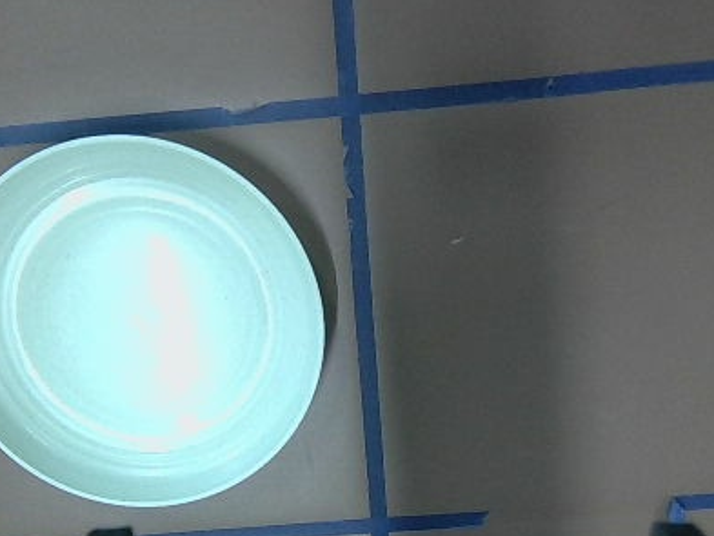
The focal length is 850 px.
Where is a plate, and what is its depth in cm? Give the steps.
Position in the image: (129, 306)
Opposite edges: (132, 137), (132, 506)
Apparent size = 506 - 137 = 369 px
Real size ≈ 19.8 cm
Distance from the camera = focal length * real size / apparent size = 850 * 19.8 / 369 = 45.6 cm
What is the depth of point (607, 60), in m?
0.42
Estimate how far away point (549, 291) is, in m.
0.45
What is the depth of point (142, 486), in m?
0.47
